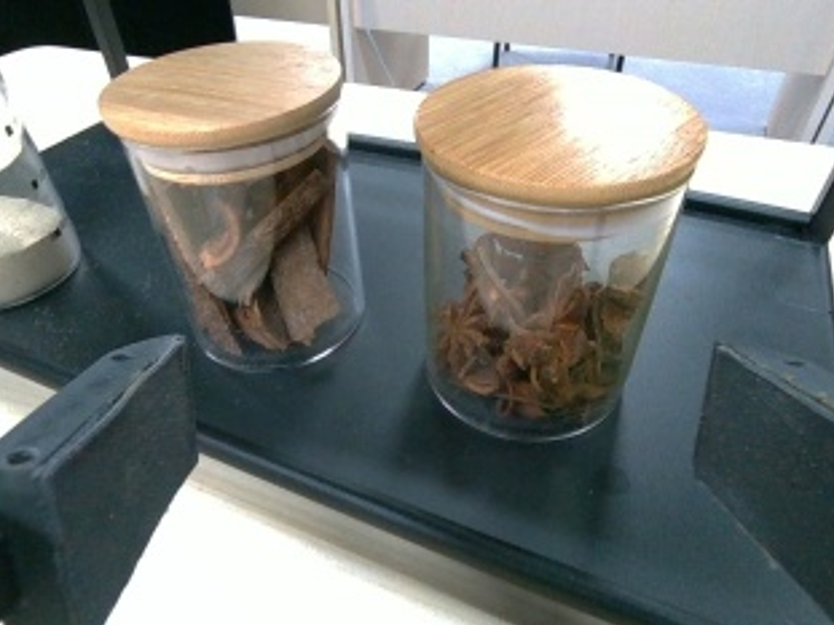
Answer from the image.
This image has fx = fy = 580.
I'm curious how long the star-anise jar at (564, 146) is. Reply in plain English. Answer: The longest side of the star-anise jar at (564, 146) is approximately 104 millimetres.
Would you mind estimating how wide the star-anise jar at (564, 146) is? Reply in plain English. Answer: The star-anise jar at (564, 146) is roughly 59 millimetres across.
Camera-to-star-anise jar at (564, 146) range? Reply in plain English. Answer: From where the picture was taken, the star-anise jar at (564, 146) is about 129 millimetres away.
